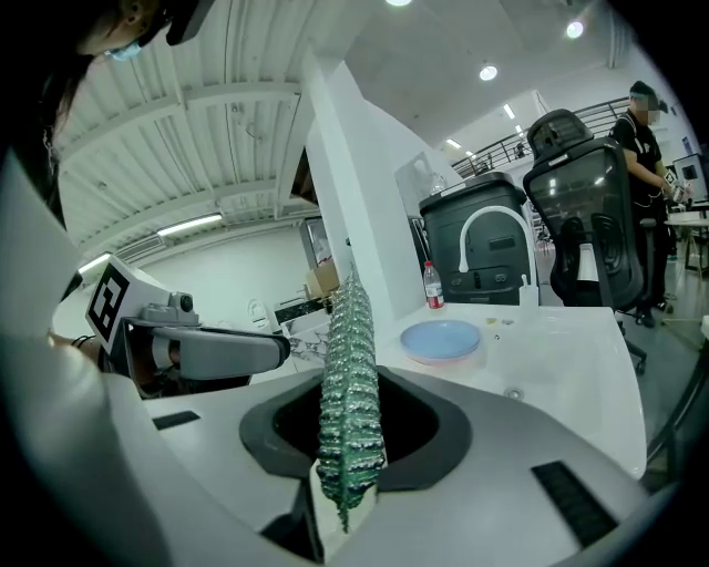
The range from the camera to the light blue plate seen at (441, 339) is 1.7 feet.
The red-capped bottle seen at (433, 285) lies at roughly 2.1 feet from the camera.
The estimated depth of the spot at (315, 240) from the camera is 8.0 feet.
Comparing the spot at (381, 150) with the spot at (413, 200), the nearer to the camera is the spot at (381, 150).
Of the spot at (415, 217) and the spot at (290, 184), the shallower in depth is the spot at (415, 217).
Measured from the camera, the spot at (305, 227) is 8.1 feet away.
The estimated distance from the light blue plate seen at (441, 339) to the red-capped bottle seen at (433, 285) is 0.7 feet.
